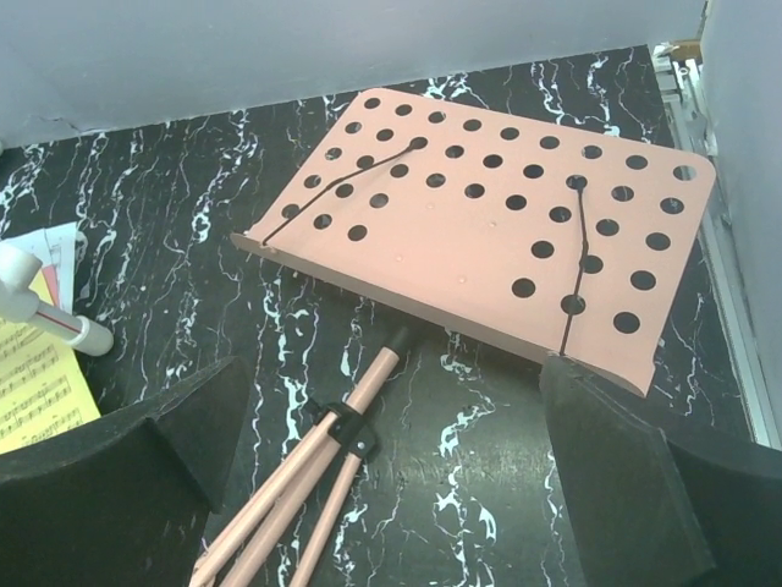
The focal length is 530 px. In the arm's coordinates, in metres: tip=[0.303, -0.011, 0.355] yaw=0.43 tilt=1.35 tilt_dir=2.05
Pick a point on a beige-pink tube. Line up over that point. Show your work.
Beige-pink tube: at (329, 514)
Going straight down, the gripper lands at: (481, 498)
Gap right in the picture: about -0.129 m
Gap up in the picture: about -0.010 m
Picture right, in the arm's axes = (cos(yaw), sin(yaw)) = (cos(0.43), sin(0.43)) = (0.909, 0.417)
Picture up, in the arm's axes = (-sin(yaw), cos(yaw)) = (-0.417, 0.909)
Move = gap right * picture right + gap up * picture up = -0.129 * (0.909, 0.417) + (-0.010) * (-0.417, 0.909) = (-0.113, -0.063) m
New position = tip + move = (0.303, -0.011) + (-0.113, -0.063) = (0.190, -0.074) m
Length of the move = sqrt((-0.113)^2 + (-0.063)^2) = 0.129 m
Lined up already (within 0.02 m)? 0.129 >= 0.02, so no
